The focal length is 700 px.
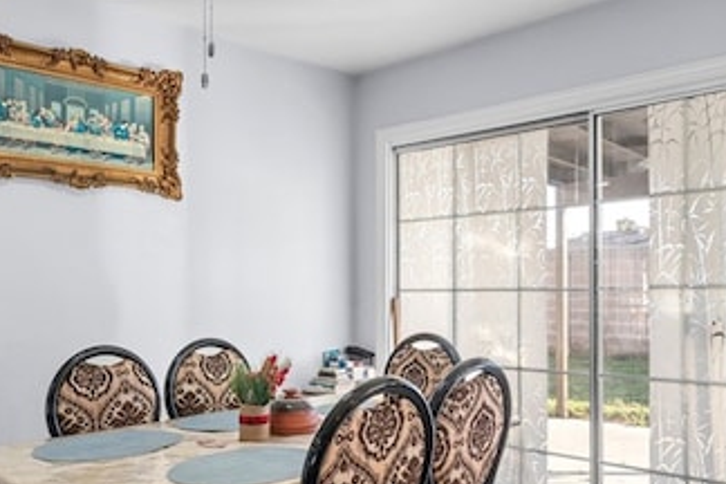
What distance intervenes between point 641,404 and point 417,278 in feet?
4.55

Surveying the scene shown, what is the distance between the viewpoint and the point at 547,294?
341cm

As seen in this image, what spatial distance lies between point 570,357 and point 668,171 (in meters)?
0.93

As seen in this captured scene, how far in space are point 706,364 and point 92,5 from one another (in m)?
2.96

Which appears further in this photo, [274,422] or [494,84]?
[494,84]

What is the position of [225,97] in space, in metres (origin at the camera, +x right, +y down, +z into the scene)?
(-0.69, -0.71, 3.56)

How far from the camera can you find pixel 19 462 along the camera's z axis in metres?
1.83

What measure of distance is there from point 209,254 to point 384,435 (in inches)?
81.2

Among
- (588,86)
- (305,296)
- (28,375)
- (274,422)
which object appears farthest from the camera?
(305,296)

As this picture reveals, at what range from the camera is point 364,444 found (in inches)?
59.7

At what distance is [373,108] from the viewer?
4.16 m

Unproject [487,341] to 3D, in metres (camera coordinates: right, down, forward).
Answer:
(0.64, 0.52, 3.64)

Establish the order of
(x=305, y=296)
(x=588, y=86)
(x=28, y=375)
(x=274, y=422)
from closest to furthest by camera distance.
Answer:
(x=274, y=422), (x=28, y=375), (x=588, y=86), (x=305, y=296)

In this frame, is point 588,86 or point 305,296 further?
point 305,296

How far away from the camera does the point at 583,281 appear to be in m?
3.28

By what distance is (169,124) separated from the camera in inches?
128

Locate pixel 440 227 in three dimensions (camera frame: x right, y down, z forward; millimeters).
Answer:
(418, -70, 3890)

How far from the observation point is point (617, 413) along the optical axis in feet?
10.2

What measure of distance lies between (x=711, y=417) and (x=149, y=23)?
295 centimetres

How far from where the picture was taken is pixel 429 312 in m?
3.90

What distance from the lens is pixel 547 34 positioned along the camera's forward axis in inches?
133

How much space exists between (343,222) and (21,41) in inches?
76.5
